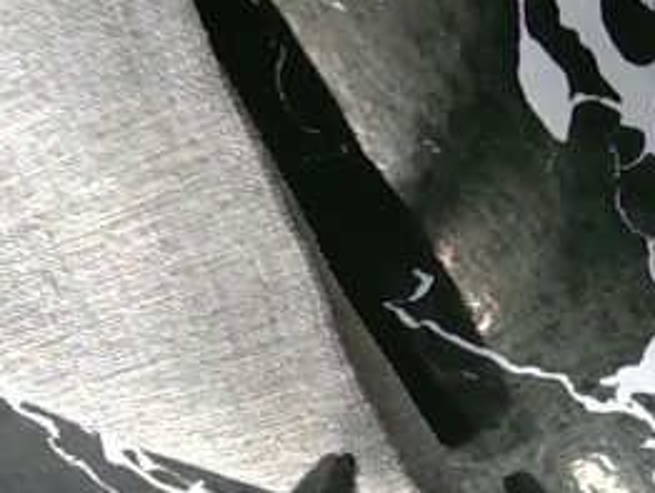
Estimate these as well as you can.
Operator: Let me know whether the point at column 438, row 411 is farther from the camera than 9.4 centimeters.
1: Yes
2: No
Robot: 1
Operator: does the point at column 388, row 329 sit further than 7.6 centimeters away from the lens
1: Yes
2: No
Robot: 1
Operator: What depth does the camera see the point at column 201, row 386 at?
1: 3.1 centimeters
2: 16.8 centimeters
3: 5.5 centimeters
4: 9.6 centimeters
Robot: 2
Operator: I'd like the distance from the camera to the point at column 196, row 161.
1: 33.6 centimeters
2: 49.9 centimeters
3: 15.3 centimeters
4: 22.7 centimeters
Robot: 3
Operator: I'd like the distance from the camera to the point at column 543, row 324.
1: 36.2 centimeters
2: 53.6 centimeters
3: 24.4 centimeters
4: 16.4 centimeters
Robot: 4
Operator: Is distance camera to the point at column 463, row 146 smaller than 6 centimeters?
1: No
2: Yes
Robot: 1
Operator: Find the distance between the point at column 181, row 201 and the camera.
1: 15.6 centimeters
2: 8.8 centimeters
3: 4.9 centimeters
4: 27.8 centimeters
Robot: 1
